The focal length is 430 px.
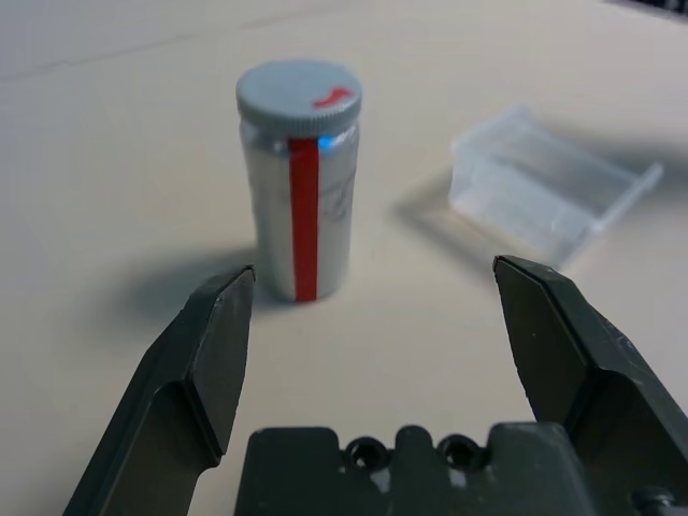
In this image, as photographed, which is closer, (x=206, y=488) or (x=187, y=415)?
(x=187, y=415)

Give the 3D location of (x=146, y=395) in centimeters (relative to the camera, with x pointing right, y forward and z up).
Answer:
(-3.5, 7.3, -2.4)

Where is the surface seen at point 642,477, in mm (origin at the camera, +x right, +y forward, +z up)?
(47, 67, -35)

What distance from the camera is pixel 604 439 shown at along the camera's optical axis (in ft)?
0.250

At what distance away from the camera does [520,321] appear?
106 mm

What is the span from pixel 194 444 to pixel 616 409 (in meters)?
0.080

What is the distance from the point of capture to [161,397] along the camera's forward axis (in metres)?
0.075

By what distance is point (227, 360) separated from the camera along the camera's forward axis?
3.85 inches

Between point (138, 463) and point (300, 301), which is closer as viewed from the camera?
point (138, 463)

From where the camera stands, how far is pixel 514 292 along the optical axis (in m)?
0.110

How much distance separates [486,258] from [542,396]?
0.606 feet

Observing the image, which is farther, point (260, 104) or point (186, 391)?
point (260, 104)

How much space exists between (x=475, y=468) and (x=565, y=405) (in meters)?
0.035

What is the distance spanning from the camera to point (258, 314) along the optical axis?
225 millimetres

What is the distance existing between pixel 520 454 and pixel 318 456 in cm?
2.8

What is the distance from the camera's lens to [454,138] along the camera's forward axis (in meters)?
0.368

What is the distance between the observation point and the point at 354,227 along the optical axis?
0.908 ft
